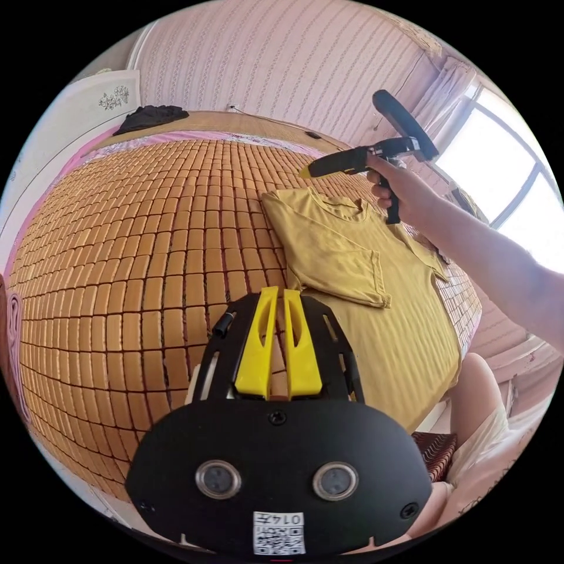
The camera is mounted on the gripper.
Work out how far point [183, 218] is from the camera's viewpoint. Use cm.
20.9cm
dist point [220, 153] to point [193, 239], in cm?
36.5cm
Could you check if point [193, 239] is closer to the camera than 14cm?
No
